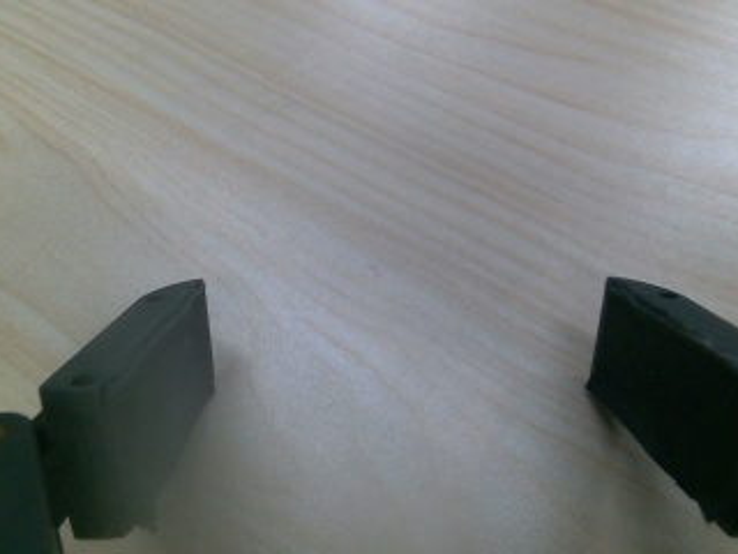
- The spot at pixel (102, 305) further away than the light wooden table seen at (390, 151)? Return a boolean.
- False
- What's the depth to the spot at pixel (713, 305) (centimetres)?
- 11.2 centimetres.
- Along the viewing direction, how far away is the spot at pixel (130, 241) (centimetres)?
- 11.8 centimetres.
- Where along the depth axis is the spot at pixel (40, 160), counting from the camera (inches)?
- 5.1 inches.
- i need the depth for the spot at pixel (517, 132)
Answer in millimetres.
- 136 millimetres.
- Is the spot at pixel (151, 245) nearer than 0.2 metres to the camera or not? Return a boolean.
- True
